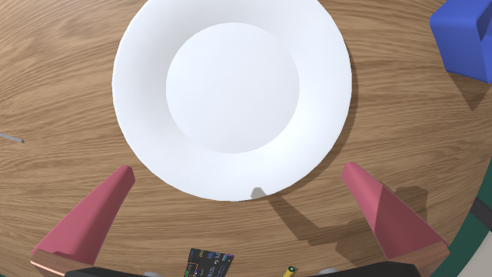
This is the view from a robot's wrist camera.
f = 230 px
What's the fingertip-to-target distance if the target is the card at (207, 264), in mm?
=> 217 mm
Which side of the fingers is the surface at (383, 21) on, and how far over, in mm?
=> Right 134 mm
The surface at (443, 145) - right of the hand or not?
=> Yes
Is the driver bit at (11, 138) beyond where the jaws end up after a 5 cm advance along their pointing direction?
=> Yes
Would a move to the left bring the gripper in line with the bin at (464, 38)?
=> No
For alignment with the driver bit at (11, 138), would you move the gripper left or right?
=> Left
